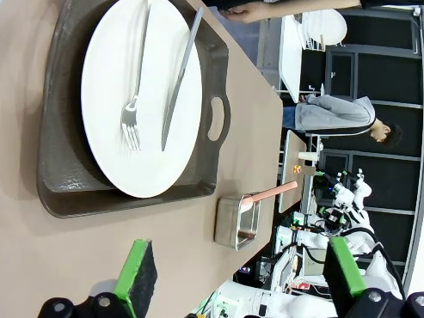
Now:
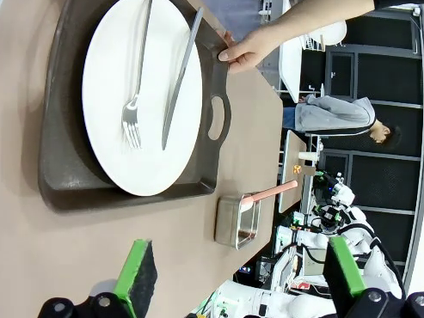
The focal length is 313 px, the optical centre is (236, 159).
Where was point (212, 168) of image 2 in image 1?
[211, 168]
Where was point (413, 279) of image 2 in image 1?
[413, 279]
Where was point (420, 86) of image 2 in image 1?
[421, 86]
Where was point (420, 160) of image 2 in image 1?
[420, 160]
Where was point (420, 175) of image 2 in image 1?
[420, 175]
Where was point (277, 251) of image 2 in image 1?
[277, 251]
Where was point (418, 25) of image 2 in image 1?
[418, 25]
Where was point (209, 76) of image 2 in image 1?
[209, 77]
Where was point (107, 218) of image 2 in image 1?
[106, 220]
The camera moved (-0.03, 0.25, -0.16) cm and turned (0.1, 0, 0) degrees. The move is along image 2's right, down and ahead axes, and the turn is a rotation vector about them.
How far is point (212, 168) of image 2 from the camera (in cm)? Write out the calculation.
Match in image 1: (211, 168)
Lens distortion: small
Corrected for the turn = (211, 168) rotated by (-0.1, 0, 0) degrees = (211, 169)
Shift in x = 211 - 212 = -1 px, too small to triangulate
Depth by eye ≈ 58.7 cm
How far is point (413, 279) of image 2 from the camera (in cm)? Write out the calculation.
Match in image 1: (413, 279)
Lens distortion: too large to triangulate
Depth by eye ≈ 360.4 cm
